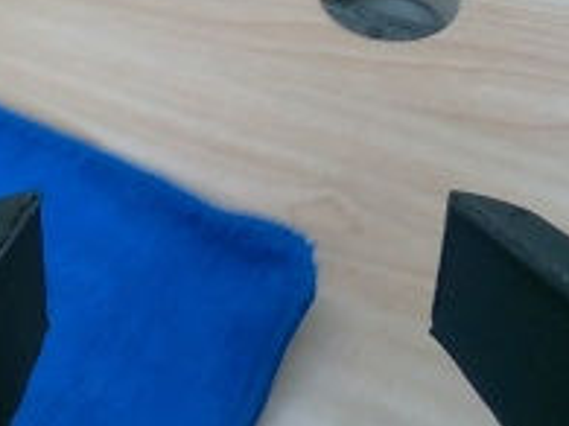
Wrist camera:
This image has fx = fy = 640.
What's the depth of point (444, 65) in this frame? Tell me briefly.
Close to 0.218 meters.
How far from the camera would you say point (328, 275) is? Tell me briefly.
It's about 0.175 meters away.
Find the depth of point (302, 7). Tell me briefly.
The camera is 0.231 meters from point (302, 7).
